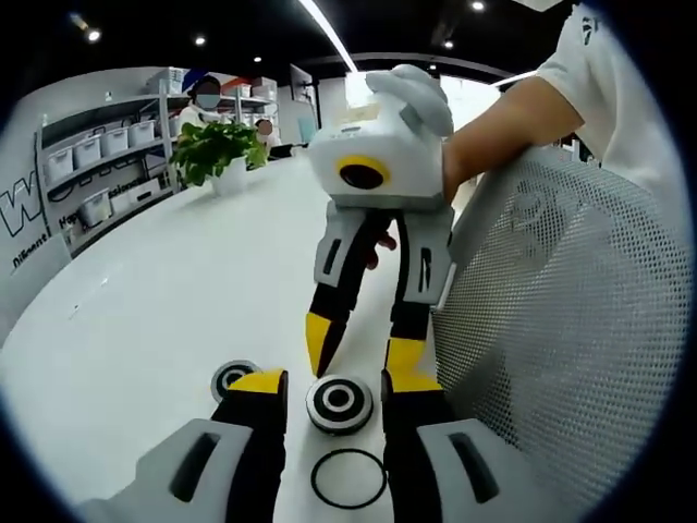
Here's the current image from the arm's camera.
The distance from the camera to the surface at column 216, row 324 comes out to 21 cm.
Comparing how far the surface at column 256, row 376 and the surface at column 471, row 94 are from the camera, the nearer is the surface at column 256, row 376.
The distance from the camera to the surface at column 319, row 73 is 421 cm.
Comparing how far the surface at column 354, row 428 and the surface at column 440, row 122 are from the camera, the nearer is the surface at column 440, row 122.
